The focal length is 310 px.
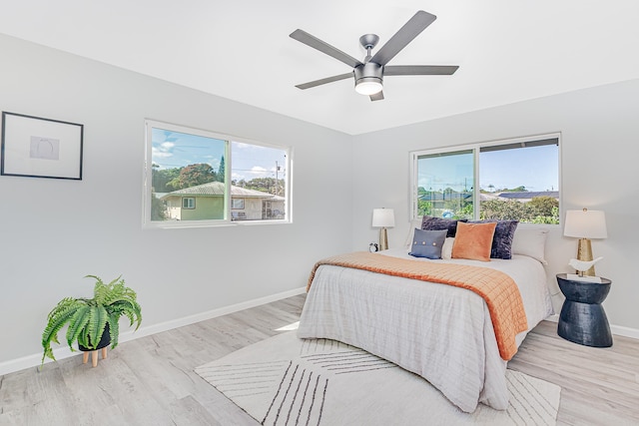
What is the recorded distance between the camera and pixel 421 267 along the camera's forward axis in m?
2.49

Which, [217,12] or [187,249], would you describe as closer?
[217,12]

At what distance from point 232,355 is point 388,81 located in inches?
112

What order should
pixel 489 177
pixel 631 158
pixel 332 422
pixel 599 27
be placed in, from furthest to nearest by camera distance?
pixel 489 177
pixel 631 158
pixel 599 27
pixel 332 422

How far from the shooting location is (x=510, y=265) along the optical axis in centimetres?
271

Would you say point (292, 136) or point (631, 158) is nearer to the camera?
point (631, 158)

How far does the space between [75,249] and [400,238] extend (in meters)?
3.74

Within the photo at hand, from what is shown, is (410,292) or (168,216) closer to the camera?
(410,292)

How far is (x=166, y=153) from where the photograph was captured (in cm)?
311

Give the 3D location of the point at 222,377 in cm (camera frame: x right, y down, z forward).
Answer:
(-68, 115, 217)

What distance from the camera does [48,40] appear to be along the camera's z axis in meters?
2.29

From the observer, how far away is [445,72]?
7.04 ft

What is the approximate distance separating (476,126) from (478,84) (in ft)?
2.97

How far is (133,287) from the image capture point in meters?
2.80

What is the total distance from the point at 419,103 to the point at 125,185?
318 centimetres

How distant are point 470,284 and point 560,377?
1002 mm

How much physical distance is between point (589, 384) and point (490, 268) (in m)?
0.92

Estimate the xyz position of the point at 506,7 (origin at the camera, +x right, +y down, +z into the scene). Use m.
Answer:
(1.14, -1.26, 1.90)

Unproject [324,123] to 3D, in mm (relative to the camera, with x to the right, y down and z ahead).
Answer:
(79, -1286, 4445)

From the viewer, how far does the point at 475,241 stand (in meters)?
3.01

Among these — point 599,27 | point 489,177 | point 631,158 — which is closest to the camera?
point 599,27

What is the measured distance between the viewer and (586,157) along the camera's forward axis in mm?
3102

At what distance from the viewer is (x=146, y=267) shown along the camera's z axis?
289cm
